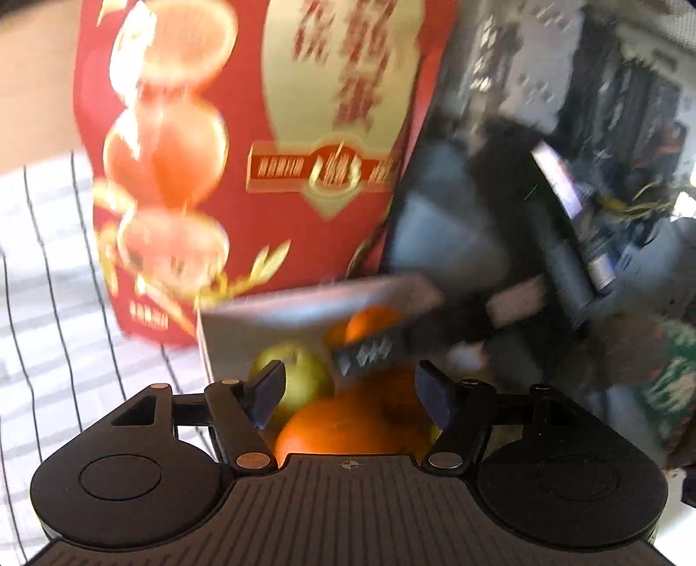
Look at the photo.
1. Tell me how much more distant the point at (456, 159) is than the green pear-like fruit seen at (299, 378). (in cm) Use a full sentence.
The point at (456, 159) is more remote from the camera than the green pear-like fruit seen at (299, 378) by 12.6 cm.
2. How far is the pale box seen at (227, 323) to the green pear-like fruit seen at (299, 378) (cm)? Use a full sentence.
The straight-line distance between the pale box seen at (227, 323) and the green pear-like fruit seen at (299, 378) is 6.9 cm.
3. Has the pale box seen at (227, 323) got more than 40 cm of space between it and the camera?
no
